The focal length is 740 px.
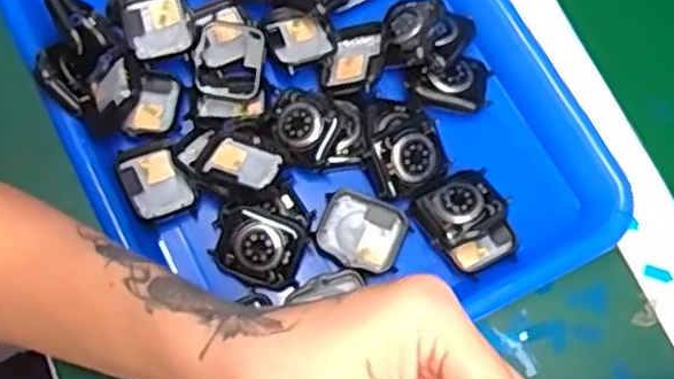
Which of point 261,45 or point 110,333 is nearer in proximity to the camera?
point 110,333

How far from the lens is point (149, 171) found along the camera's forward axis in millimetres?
391

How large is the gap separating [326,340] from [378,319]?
0.74 inches

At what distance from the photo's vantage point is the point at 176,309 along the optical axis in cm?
27.0

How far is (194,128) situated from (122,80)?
4.8 cm

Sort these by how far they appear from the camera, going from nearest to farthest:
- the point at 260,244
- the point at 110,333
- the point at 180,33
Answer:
the point at 110,333 < the point at 260,244 < the point at 180,33

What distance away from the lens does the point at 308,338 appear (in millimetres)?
249

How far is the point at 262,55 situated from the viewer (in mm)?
406

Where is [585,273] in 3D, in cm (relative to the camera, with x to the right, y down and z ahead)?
(13.2, 4.5, 40.4)

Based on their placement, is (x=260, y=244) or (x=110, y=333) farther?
(x=260, y=244)

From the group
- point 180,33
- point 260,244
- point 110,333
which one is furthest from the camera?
point 180,33

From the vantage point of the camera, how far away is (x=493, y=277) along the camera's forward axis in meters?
0.378

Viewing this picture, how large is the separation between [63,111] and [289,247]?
0.452 feet

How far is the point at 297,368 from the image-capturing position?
0.244m

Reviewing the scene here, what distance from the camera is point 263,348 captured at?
251 millimetres

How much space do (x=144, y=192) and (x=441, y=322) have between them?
0.664 feet

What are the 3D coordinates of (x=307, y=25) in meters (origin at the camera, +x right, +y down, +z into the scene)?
(-0.017, -0.094, 0.427)

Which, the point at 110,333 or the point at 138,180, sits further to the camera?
the point at 138,180

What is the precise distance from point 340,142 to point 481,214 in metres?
0.082

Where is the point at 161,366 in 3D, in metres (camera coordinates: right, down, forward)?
(-0.067, 0.067, 0.274)

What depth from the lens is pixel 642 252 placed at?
0.409m

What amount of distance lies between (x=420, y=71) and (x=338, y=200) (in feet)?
0.277

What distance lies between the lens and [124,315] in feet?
0.923
